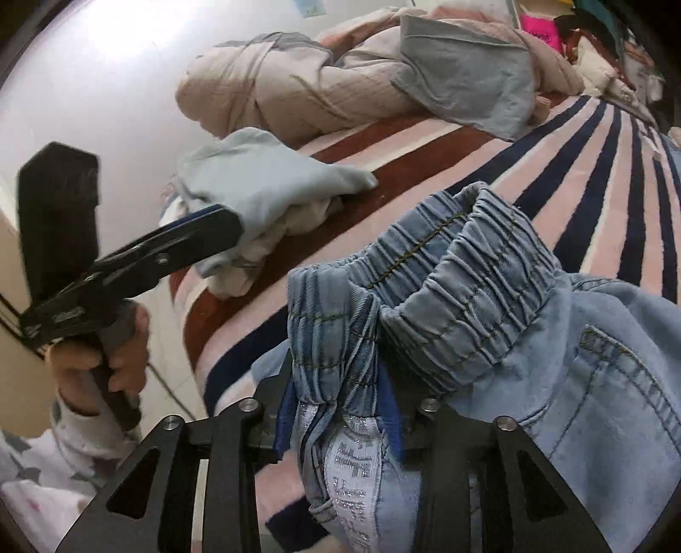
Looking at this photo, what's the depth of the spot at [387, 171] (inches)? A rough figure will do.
Maybe 13 inches.
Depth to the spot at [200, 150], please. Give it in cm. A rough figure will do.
33 centimeters, roughly.
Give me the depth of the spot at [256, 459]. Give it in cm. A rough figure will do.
About 7 centimeters from the camera.
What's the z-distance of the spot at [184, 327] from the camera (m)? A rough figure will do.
I'd estimate 0.27 meters.
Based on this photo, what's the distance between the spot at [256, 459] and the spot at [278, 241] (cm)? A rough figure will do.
They're about 23 centimeters apart.
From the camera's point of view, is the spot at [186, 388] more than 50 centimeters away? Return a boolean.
True
